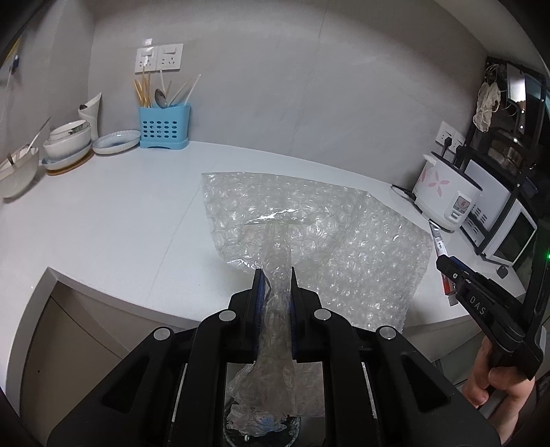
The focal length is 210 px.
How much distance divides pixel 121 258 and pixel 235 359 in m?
0.275

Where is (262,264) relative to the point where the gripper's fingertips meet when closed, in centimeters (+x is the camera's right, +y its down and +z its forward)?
(-0.7, -0.9, 1.0)

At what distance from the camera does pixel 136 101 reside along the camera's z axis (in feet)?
1.654

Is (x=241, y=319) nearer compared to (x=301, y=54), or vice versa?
(x=241, y=319)

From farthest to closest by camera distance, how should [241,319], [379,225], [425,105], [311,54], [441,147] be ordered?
[441,147], [425,105], [311,54], [379,225], [241,319]

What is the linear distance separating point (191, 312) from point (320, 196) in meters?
0.191

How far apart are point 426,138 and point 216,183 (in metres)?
0.779

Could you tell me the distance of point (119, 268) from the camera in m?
0.233

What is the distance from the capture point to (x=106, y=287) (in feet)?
0.675

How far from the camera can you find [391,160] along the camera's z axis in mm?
644

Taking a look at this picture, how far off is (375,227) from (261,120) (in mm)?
538

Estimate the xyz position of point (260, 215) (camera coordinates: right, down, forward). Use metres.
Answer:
(-0.010, -0.008, 0.161)

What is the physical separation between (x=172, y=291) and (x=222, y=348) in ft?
0.675

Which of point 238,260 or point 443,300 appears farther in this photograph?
point 443,300

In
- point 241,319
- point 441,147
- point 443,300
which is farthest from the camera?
point 441,147

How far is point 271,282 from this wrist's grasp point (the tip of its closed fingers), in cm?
0.4

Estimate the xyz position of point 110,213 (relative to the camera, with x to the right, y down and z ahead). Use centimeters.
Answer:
(-29.9, -2.3, 30.4)

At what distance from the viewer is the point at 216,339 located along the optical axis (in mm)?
63

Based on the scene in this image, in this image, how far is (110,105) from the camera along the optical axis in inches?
19.35

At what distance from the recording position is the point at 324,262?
0.148 metres

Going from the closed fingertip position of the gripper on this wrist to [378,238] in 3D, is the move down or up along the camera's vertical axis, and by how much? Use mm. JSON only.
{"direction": "up", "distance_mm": 24}

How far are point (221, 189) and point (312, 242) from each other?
8.5cm

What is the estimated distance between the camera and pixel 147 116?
47.3cm

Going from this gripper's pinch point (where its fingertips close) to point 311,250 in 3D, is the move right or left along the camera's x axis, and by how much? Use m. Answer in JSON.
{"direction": "right", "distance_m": 0.028}

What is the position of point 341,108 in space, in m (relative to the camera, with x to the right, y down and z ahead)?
(0.208, -0.356, 0.547)

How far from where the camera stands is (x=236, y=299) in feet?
0.296
